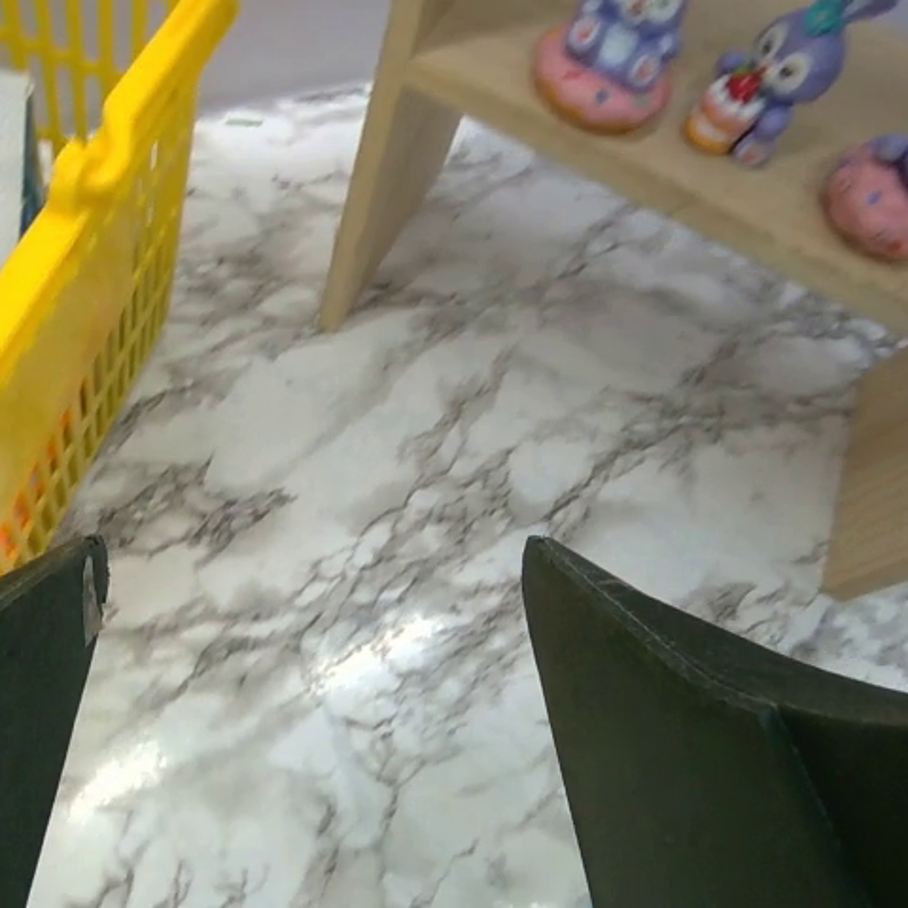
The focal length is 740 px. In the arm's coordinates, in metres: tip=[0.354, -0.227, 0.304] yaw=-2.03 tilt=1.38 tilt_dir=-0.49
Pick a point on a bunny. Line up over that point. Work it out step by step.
Bunny: at (627, 38)
Going straight down, the gripper lands at: (241, 750)
Error right in the picture ≈ 0.131 m
Error up in the picture ≈ 0.248 m
Picture right, in the arm's axes = (cos(yaw), sin(yaw)) = (cos(-2.03), sin(-2.03)) = (-0.443, -0.896)
Picture up, in the arm's axes = (-sin(yaw), cos(yaw)) = (0.896, -0.443)
Move = error right * picture right + error up * picture up = 0.131 * (-0.443, -0.896) + 0.248 * (0.896, -0.443) = (0.164, -0.227) m
Target = tip + move = (0.354, -0.227) + (0.164, -0.227) = (0.518, -0.454) m
Distance to move = sqrt(0.164^2 + (-0.227)^2) = 0.280 m
Lined up to begin with (within 0.02 m)? 0.280 >= 0.02, so no
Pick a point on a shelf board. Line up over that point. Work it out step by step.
Shelf board: at (475, 65)
Going straight down, the gripper lands at: (241, 750)
Error right in the picture ≈ 0.076 m
Error up in the picture ≈ 0.259 m
Picture right, in the arm's axes = (cos(yaw), sin(yaw)) = (cos(-2.03), sin(-2.03)) = (-0.443, -0.896)
Picture up, in the arm's axes = (-sin(yaw), cos(yaw)) = (0.896, -0.443)
Move = error right * picture right + error up * picture up = 0.076 * (-0.443, -0.896) + 0.259 * (0.896, -0.443) = (0.198, -0.183) m
Target = tip + move = (0.354, -0.227) + (0.198, -0.183) = (0.552, -0.410) m
Distance to move = sqrt(0.198^2 + (-0.183)^2) = 0.270 m
Lined up to begin with (within 0.02 m)? 0.270 >= 0.02, so no
